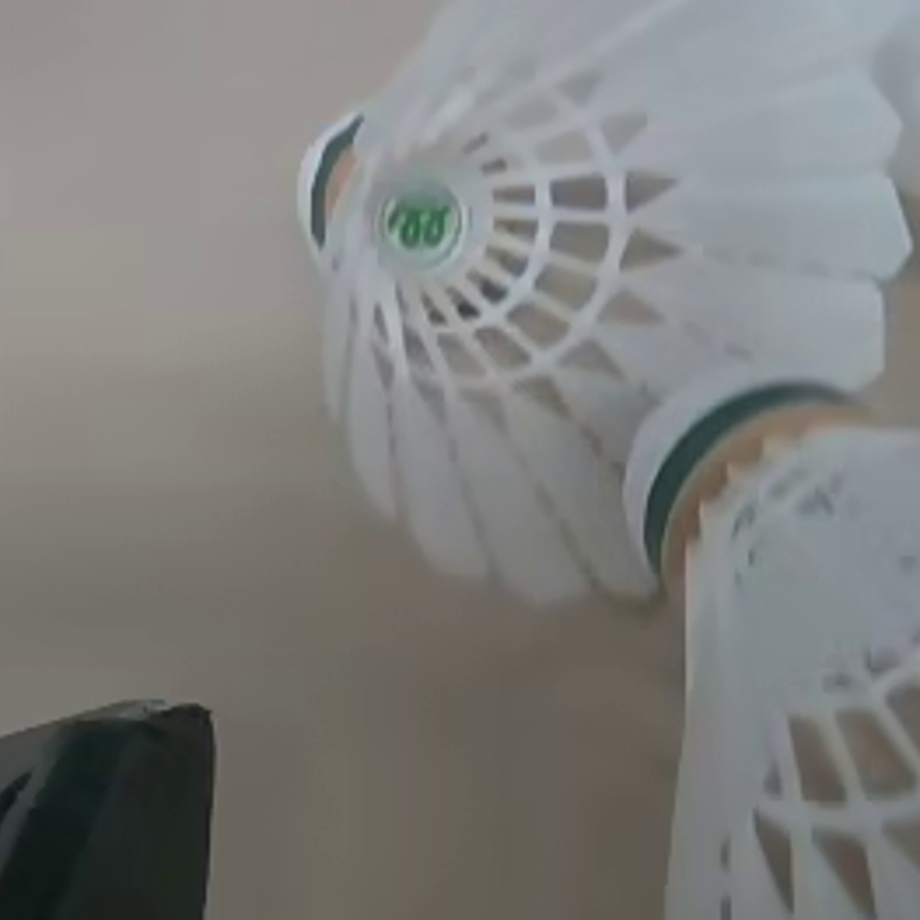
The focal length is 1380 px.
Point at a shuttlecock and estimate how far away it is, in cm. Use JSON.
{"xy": [617, 190], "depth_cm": 15.0}
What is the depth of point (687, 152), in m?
0.149
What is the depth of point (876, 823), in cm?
11.1
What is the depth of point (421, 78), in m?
0.156
